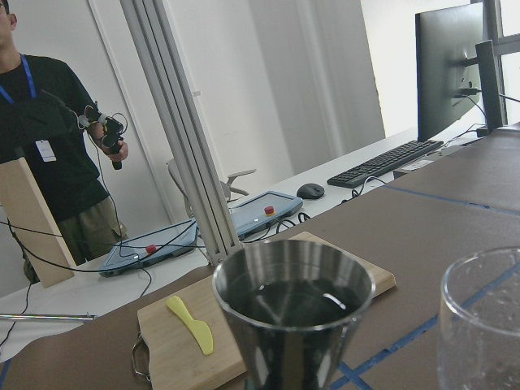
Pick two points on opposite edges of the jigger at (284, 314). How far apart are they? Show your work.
Actual size ≈ 6.0 cm
Edge pixels: (223, 314), (361, 314)
Size in the image = 361 - 223 = 138 px
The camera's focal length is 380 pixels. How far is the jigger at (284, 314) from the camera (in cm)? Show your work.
Depth = focal length * actual size / size in the image = 380 * 6.0 / 138 = 16.5 cm
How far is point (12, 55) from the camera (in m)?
1.529
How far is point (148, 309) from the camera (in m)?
0.601
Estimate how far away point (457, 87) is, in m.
1.074
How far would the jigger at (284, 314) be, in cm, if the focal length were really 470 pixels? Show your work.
Depth = focal length * actual size / size in the image = 470 * 6.0 / 138 = 20.4 cm
